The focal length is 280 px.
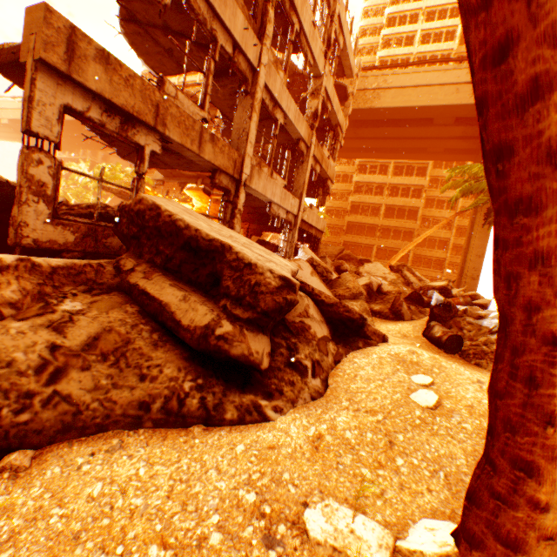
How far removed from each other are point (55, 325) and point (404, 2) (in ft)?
198

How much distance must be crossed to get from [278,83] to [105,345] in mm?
9245

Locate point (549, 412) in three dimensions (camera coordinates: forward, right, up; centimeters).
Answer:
(125, 122, -60)

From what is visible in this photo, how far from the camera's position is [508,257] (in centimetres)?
123

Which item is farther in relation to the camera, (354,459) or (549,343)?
(354,459)

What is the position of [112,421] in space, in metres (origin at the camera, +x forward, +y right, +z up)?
(2.59, -1.54, -1.33)

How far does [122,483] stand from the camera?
2.10 m

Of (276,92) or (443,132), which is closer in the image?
(276,92)

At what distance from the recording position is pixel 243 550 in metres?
1.69

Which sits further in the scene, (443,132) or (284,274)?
(443,132)

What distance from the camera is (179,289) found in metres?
3.49

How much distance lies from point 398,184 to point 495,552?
145 feet

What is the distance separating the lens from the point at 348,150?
1378 inches

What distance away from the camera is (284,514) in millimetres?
1926

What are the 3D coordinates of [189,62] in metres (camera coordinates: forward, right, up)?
(8.26, -2.65, 6.41)

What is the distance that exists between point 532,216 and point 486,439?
1211 mm

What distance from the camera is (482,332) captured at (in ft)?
23.3

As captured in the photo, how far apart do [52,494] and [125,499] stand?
20.7 inches

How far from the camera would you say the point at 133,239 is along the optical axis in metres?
4.11

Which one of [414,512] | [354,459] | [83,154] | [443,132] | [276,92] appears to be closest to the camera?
[414,512]

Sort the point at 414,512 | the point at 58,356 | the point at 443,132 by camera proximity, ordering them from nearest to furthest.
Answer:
the point at 414,512 < the point at 58,356 < the point at 443,132

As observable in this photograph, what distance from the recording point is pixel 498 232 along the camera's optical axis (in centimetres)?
126

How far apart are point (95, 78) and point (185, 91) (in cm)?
2118
